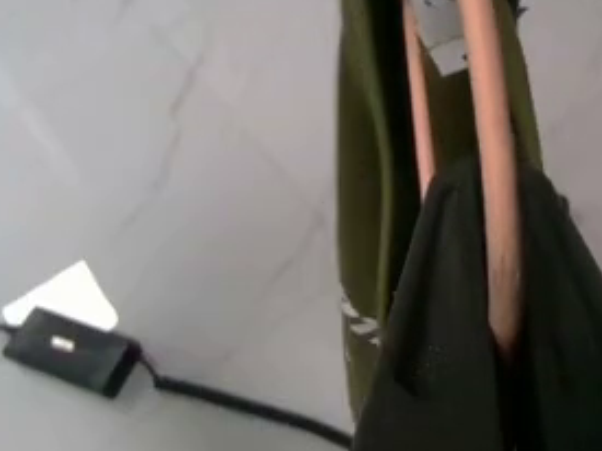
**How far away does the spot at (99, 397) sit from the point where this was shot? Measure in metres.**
1.25 m

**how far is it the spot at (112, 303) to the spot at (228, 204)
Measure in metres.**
0.27 m

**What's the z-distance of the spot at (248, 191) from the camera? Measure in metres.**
1.42 m

